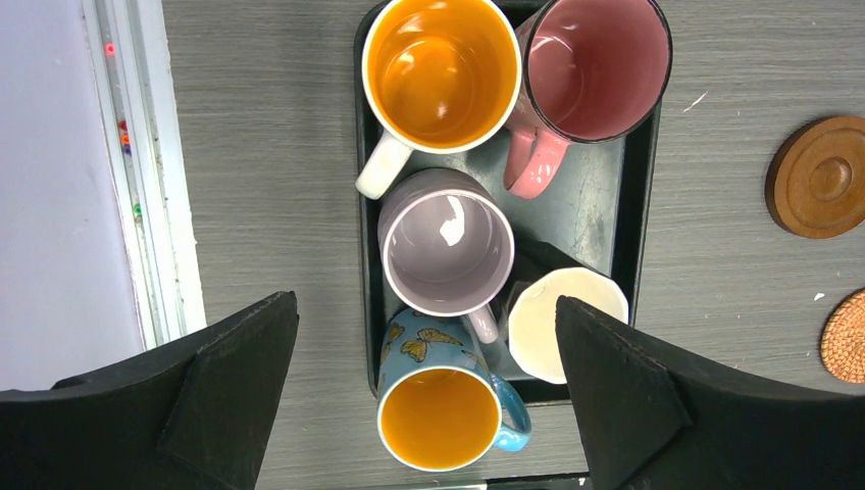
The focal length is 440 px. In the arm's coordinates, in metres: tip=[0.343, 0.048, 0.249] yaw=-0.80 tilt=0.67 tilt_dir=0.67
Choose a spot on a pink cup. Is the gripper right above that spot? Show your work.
Pink cup: pixel (596, 43)
Where the gripper would land: (406, 211)
Offset right in the picture ≈ 0.134 m
Offset up in the picture ≈ 0.126 m
Picture right, in the arm's axes = (cos(yaw), sin(yaw)) = (cos(-0.80), sin(-0.80)) = (0.697, -0.717)
Picture up, in the arm's axes = (-sin(yaw), cos(yaw)) = (0.717, 0.697)
Move = offset right * picture right + offset up * picture up = 0.134 * (0.697, -0.717) + 0.126 * (0.717, 0.697) = (0.184, -0.008) m
Target = tip + move = (0.343, 0.048) + (0.184, -0.008) = (0.527, 0.040) m
Distance to move = sqrt(0.184^2 + (-0.008)^2) = 0.184 m
Lined up (within 0.02 m)? 0.184 >= 0.02, so no
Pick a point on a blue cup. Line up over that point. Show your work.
Blue cup: pixel (443, 395)
Where the gripper would land: (406, 211)
Offset right in the picture ≈ 0.028 m
Offset up in the picture ≈ -0.147 m
Picture right, in the arm's axes = (cos(yaw), sin(yaw)) = (cos(-0.80), sin(-0.80)) = (0.697, -0.717)
Picture up, in the arm's axes = (-sin(yaw), cos(yaw)) = (0.717, 0.697)
Move = offset right * picture right + offset up * picture up = 0.028 * (0.697, -0.717) + (-0.147) * (0.717, 0.697) = (-0.086, -0.123) m
Target = tip + move = (0.343, 0.048) + (-0.086, -0.123) = (0.257, -0.075) m
Distance to move = sqrt((-0.086)^2 + (-0.123)^2) = 0.150 m
Lined up to begin with (within 0.02 m)? 0.150 >= 0.02, so no
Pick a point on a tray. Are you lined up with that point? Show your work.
Tray: pixel (587, 214)
Where the gripper would land: (406, 211)
Offset right in the picture ≈ 0.161 m
Offset up in the picture ≈ -0.004 m
Picture right, in the arm's axes = (cos(yaw), sin(yaw)) = (cos(-0.80), sin(-0.80)) = (0.697, -0.717)
Picture up, in the arm's axes = (-sin(yaw), cos(yaw)) = (0.717, 0.697)
Move = offset right * picture right + offset up * picture up = 0.161 * (0.697, -0.717) + (-0.004) * (0.717, 0.697) = (0.109, -0.118) m
Target = tip + move = (0.343, 0.048) + (0.109, -0.118) = (0.452, -0.070) m
Distance to move = sqrt(0.109^2 + (-0.118)^2) = 0.161 m
Lined up (within 0.02 m)? 0.161 >= 0.02, so no
